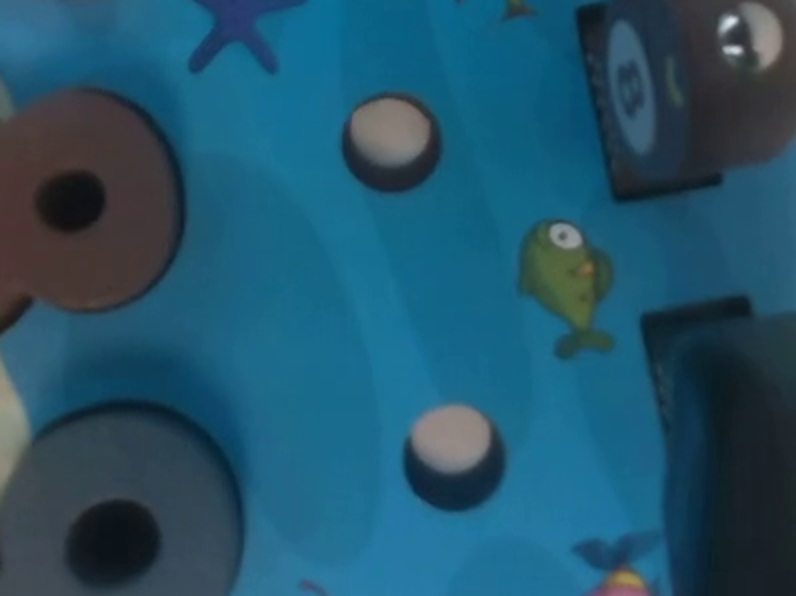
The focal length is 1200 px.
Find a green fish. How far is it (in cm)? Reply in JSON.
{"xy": [565, 275], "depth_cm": 14.8}
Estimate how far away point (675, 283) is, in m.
0.148
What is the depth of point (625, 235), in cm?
14.9
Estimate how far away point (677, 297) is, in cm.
14.8
